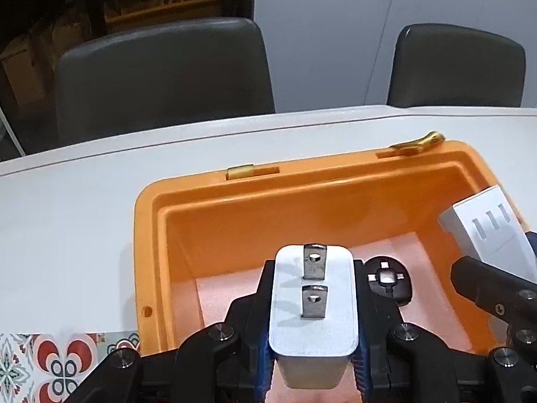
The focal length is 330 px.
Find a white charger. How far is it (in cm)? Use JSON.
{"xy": [312, 310], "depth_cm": 8.3}
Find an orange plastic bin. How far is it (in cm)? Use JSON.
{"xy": [208, 232], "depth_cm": 25.5}
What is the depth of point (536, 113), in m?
0.647
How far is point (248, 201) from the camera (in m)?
0.240
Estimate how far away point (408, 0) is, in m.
0.827
